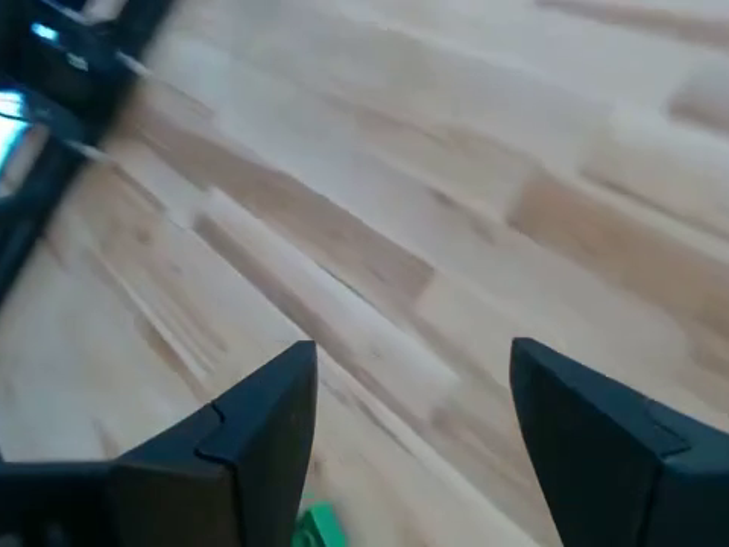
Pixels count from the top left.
(1) In the actual world, the point at 383,125 is how far from the point at 172,81?
(1) 16.8 centimetres
(2) 28.2 centimetres
(3) 10.0 centimetres
Solution: 2
(2) If I'm looking through this camera, how far away is the point at 88,321?
(1) 86.8 centimetres
(2) 49.0 centimetres
Solution: 2
(3) How far is the point at 383,125 from me, looking through this camera?
(1) 36.0 centimetres
(2) 52.7 centimetres
Solution: 1
(4) What is the distance between the camera and the point at 287,383?
(1) 4.3 centimetres
(2) 1.2 centimetres
(3) 2.3 centimetres
(4) 8.2 centimetres
Solution: 4
(5) Next: depth of the point at 172,81 minus depth of the point at 334,32.
(1) 10.7 centimetres
(2) 25.2 centimetres
(3) 16.4 centimetres
Solution: 1
(6) How far off is the point at 536,373 from the point at 552,257?
(1) 20.2 centimetres
(2) 13.8 centimetres
Solution: 1
(7) Roughly how far is the point at 88,321 from the point at 334,32 in the actual scene?
(1) 36.0 centimetres
(2) 18.2 centimetres
Solution: 1
(8) I need to know which of the point at 552,257 and the point at 536,373 is farther from the camera.
(1) the point at 552,257
(2) the point at 536,373
Solution: 1
